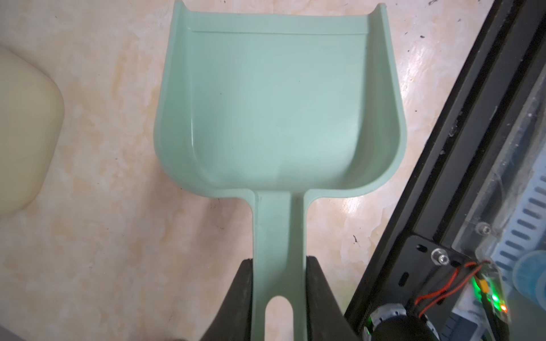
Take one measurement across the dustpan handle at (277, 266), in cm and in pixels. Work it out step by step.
Actual span ≈ 2.2 cm
Opposite edges: (253, 266), (304, 266)
Span in pixels = 304 − 253 = 51 px
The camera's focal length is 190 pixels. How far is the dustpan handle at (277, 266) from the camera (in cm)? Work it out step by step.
Distance from the camera = focal length × actual span ÷ span in pixels = 190 × 2.2 ÷ 51 = 8.2 cm
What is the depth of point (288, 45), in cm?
13.8
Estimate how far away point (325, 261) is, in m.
0.215
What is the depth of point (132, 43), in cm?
22.1
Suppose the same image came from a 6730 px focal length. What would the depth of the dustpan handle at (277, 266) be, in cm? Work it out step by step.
Distance from the camera = focal length × actual span ÷ span in pixels = 6730 × 2.2 ÷ 51 = 290.3 cm
